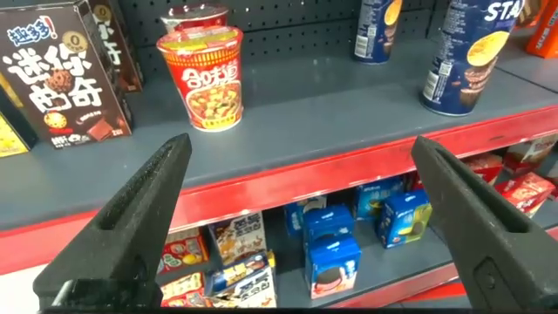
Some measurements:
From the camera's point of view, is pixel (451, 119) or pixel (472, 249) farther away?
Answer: pixel (451, 119)
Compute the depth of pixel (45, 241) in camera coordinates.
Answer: roughly 26.3 centimetres
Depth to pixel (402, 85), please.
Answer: roughly 44.6 centimetres
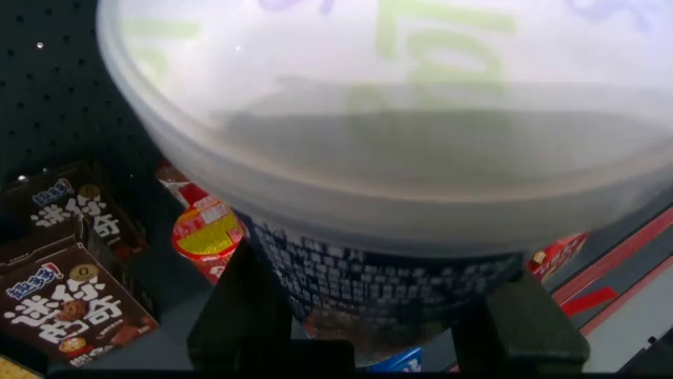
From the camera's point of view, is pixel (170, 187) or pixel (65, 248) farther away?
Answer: pixel (170, 187)
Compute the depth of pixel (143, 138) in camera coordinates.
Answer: roughly 44.0 centimetres
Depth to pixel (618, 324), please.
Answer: roughly 114.4 centimetres
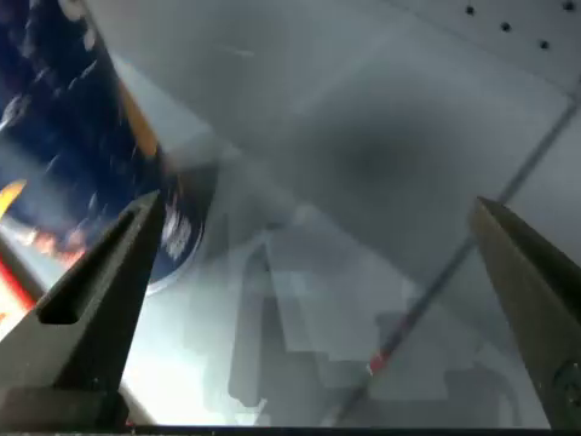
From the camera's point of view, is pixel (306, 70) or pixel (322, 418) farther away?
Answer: pixel (306, 70)
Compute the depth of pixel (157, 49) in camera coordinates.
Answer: roughly 28.9 centimetres
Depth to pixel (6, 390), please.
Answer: roughly 6.0 centimetres
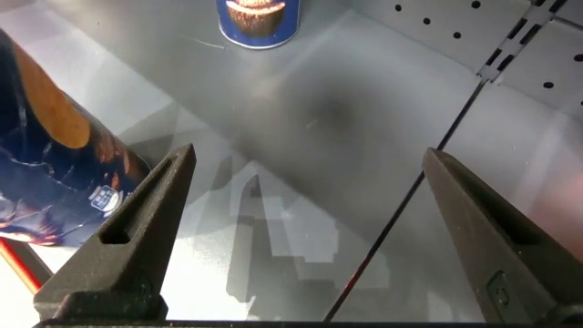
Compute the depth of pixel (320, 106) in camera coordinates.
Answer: roughly 22.5 centimetres
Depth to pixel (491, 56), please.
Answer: roughly 23.2 centimetres
